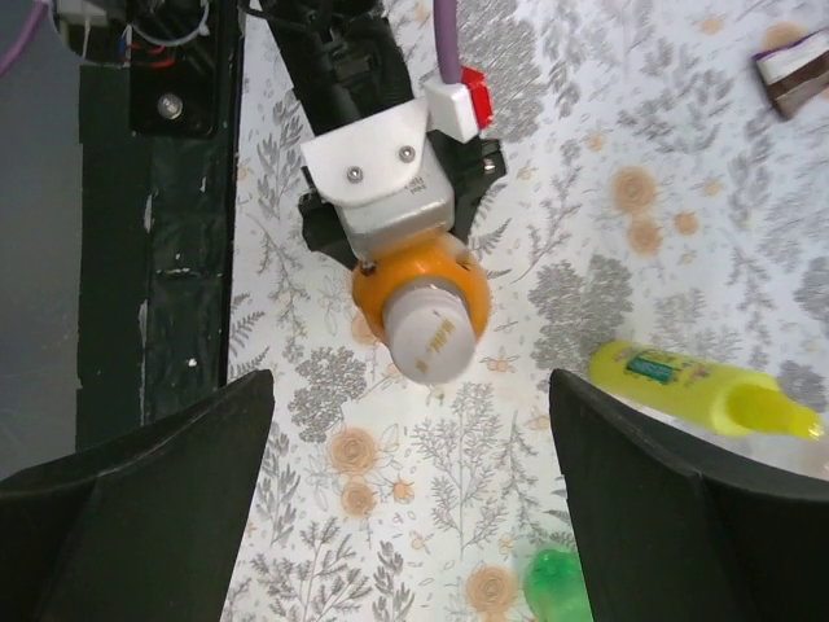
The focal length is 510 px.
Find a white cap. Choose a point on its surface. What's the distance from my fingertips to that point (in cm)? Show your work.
Where the fingertips would meet: at (410, 382), depth ~ 14.9 cm
White cap: at (430, 331), depth ~ 17.1 cm
Forward = object depth - fingertip depth = 17.1 - 14.9 = 2.2 cm
Right of the fingertips ~ 0.7 cm
Down from the fingertips ~ -1.4 cm
Total distance = sqrt(forward**2 + right**2 + down**2) = sqrt(2.2**2 + 0.7**2 + (-1.4)**2) = 2.7 cm
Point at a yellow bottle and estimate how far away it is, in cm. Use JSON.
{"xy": [729, 401], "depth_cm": 26.9}
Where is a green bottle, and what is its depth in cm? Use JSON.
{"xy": [553, 579], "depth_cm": 40.2}
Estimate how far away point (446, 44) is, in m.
0.15
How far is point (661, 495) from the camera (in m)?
0.08
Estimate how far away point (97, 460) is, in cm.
8.1
